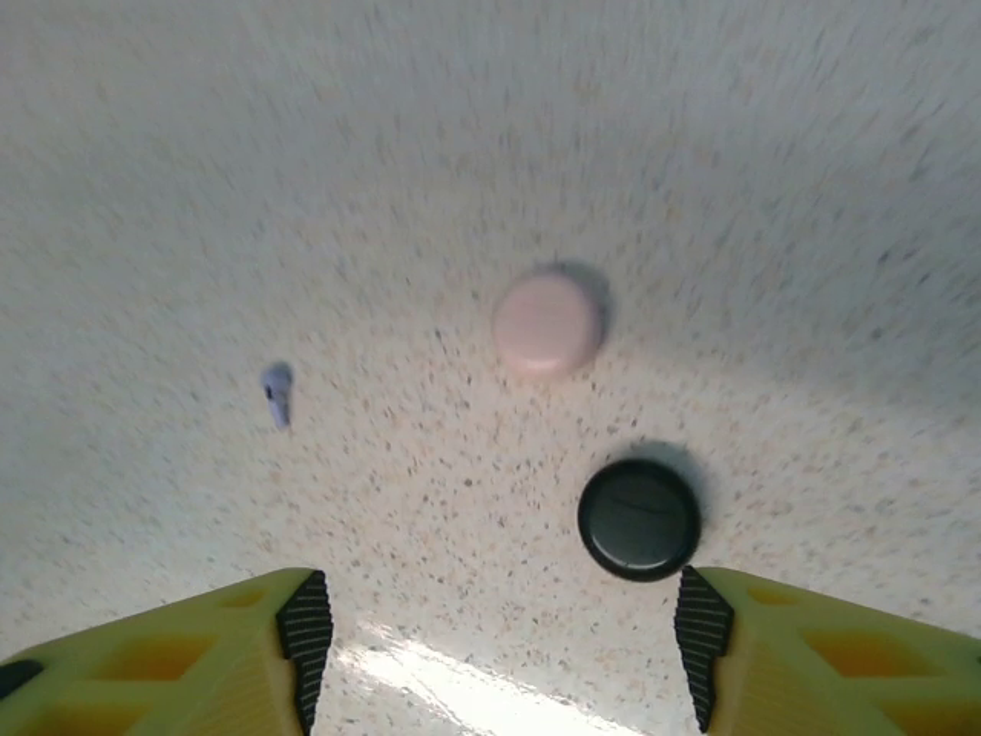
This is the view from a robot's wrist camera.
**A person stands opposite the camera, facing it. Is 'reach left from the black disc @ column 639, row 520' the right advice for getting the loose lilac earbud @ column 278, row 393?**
No.

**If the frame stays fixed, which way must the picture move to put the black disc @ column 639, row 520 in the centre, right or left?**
Left.

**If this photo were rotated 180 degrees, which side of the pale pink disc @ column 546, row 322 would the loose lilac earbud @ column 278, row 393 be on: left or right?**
Right.

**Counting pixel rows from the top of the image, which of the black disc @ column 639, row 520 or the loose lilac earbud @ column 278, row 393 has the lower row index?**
The loose lilac earbud.

